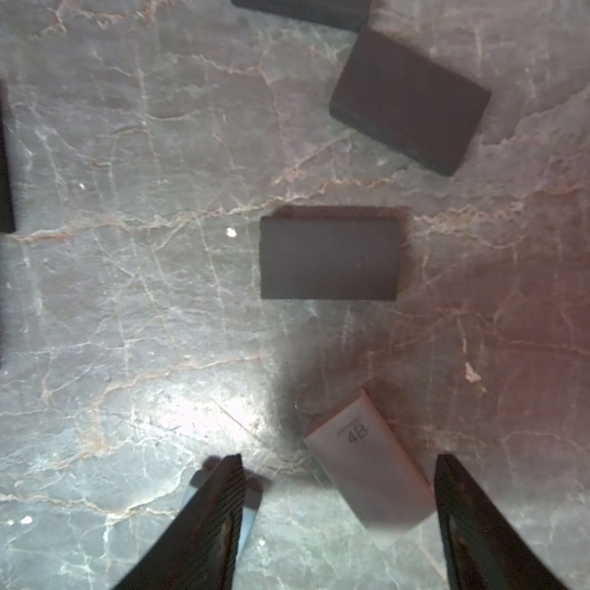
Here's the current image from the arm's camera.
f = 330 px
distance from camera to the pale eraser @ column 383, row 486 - 11.0 cm.
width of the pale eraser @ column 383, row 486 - 2.5 cm.
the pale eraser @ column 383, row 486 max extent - 4.5 cm.
